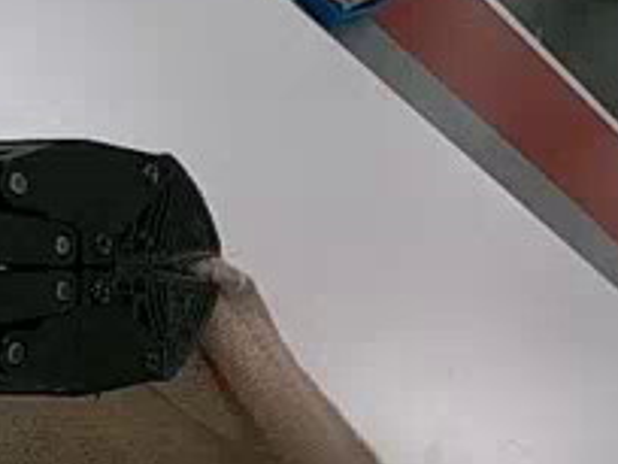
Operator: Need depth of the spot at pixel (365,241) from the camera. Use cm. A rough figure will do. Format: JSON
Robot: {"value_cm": 40}
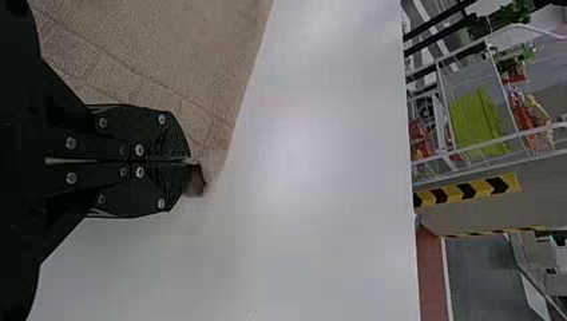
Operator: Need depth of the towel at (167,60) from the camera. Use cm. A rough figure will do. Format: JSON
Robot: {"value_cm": 24}
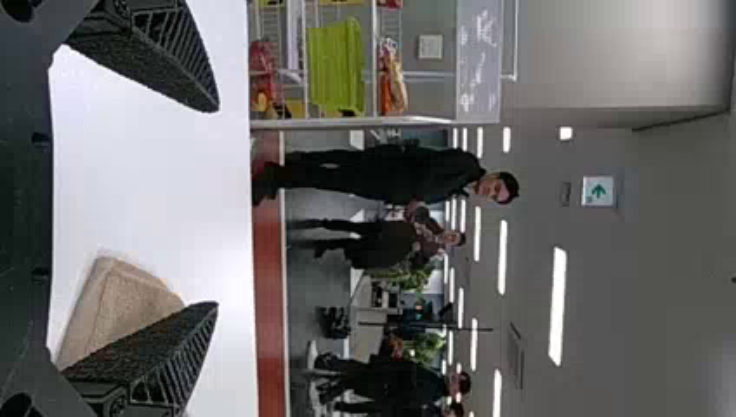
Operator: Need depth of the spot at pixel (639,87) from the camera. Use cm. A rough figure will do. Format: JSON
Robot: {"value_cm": 198}
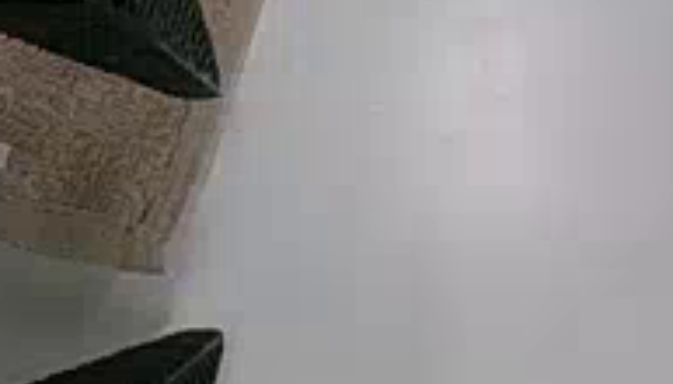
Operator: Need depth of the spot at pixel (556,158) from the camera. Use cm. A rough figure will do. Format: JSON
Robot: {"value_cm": 31}
